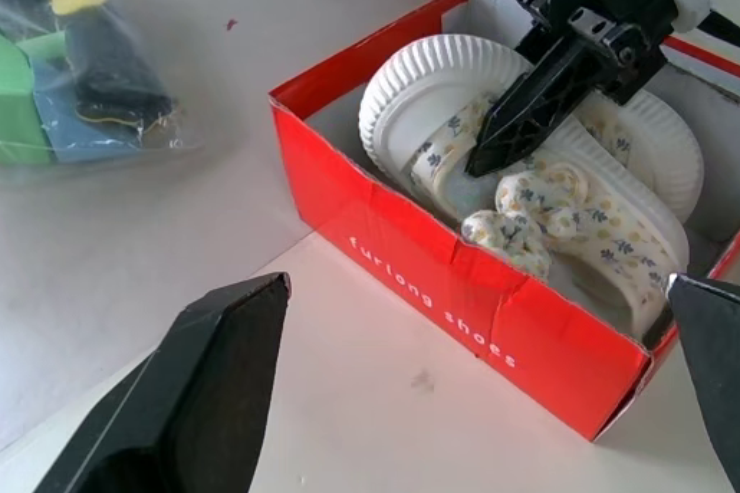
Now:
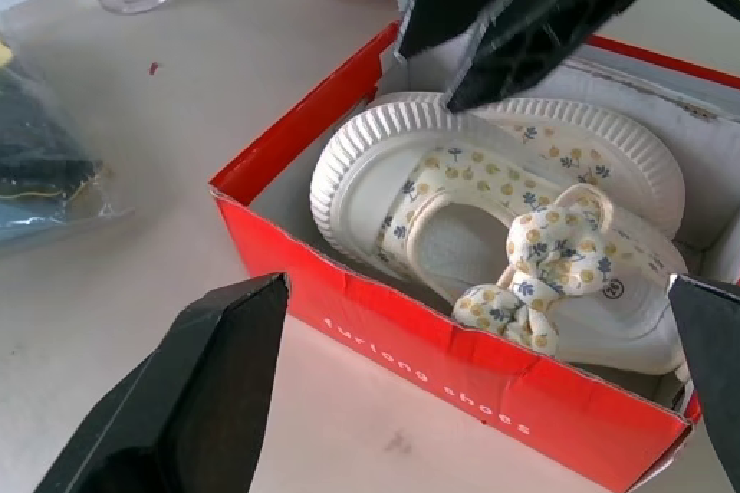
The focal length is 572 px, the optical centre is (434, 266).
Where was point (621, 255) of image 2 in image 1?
moved
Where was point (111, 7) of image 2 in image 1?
out of view
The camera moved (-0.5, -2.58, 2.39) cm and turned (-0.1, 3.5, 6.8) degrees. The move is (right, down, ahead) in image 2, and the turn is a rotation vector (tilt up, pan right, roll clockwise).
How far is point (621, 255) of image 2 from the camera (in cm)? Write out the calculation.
Same point in image 1: it moved, so can't triangulate
Depth by eye ~ 20.9 cm
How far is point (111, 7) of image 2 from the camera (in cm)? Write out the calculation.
Same point in image 1: out of view, so can't triangulate
Depth by eye ~ 45.2 cm
